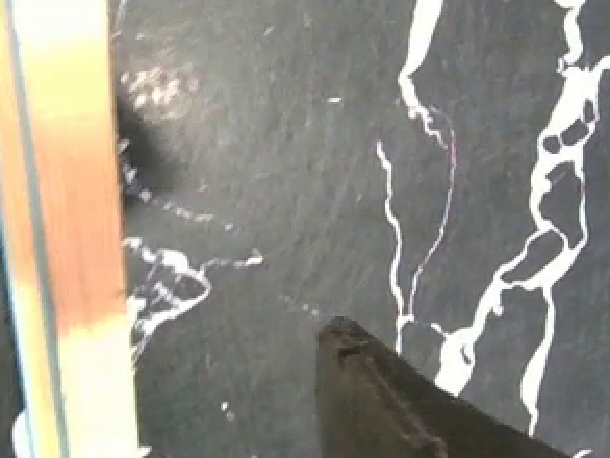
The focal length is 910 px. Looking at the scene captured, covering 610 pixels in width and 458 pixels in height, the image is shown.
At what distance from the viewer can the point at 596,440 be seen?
0.924 feet

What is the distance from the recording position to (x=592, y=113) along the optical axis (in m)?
0.227

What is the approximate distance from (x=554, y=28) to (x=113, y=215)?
111 millimetres

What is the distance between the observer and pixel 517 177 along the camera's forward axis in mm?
224

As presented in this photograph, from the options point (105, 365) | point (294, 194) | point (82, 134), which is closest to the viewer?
point (82, 134)

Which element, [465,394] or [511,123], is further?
[465,394]

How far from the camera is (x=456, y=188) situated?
0.217m

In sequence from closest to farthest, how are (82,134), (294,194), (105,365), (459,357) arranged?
(82,134)
(105,365)
(294,194)
(459,357)

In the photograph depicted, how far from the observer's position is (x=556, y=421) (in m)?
0.269

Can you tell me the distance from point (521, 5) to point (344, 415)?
0.119 m

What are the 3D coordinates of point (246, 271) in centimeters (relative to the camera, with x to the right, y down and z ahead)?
(-1.3, 0.9, 20.0)

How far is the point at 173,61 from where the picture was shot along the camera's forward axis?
0.172 metres

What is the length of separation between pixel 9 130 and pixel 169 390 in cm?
7.5

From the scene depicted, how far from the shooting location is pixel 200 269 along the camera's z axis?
0.638 feet

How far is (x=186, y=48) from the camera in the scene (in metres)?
0.172

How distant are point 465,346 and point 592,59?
0.077 m

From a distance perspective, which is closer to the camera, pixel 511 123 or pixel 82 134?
pixel 82 134

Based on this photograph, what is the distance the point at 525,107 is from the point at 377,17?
48 millimetres

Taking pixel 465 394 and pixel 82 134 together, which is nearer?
pixel 82 134

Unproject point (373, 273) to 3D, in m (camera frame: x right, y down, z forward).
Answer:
(0.015, 0.011, 0.216)

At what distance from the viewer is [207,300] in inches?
7.81

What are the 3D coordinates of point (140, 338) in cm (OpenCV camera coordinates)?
(-3.6, 2.4, 19.4)

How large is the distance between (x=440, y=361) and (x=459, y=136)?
6.1 centimetres
